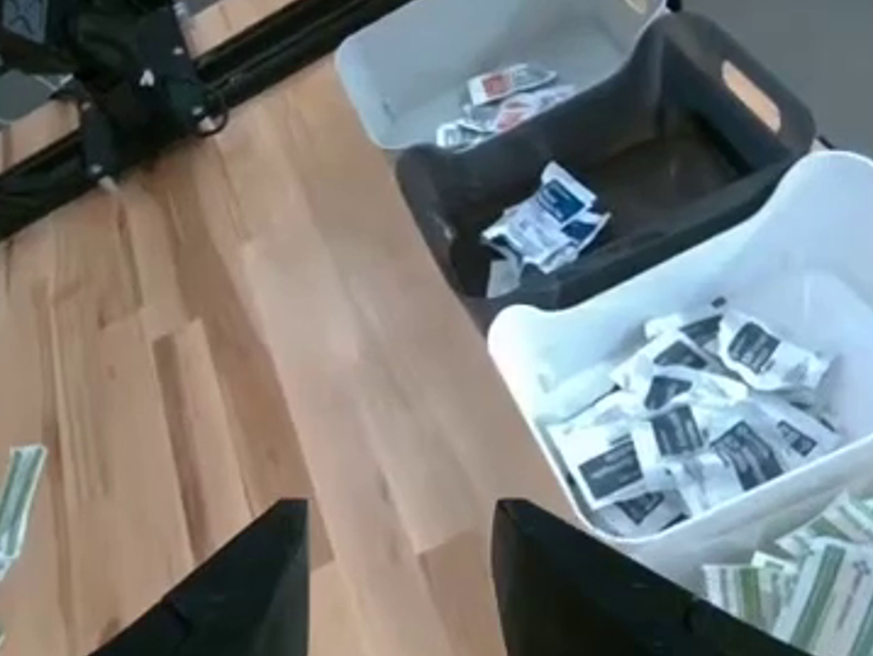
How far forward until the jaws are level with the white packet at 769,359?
27.9 cm

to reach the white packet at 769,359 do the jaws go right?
Yes

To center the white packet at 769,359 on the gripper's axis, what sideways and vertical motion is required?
20.7 cm right; 6.8 cm down

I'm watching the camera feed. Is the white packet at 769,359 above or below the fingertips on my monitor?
Above

